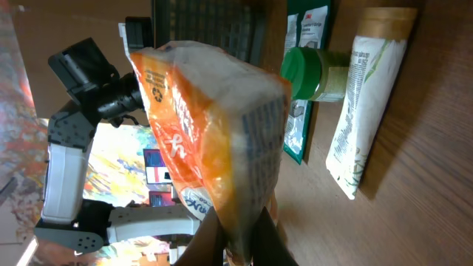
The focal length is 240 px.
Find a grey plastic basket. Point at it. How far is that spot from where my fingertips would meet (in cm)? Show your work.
Where the fingertips would meet: pixel (233, 220), depth: about 9.5 cm
Grey plastic basket: pixel (220, 23), depth: about 58.7 cm
Ahead = object depth - fingertip depth = 58.7 - 9.5 = 49.2 cm
Right of the fingertips: about -3.4 cm
Down from the fingertips: about -30.3 cm
Distance = sqrt(ahead^2 + right^2 + down^2) = sqrt(49.2^2 + (-3.4)^2 + (-30.3)^2) = 57.9 cm
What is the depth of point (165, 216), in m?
0.54
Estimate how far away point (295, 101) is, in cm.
43.0
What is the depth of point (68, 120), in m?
0.38
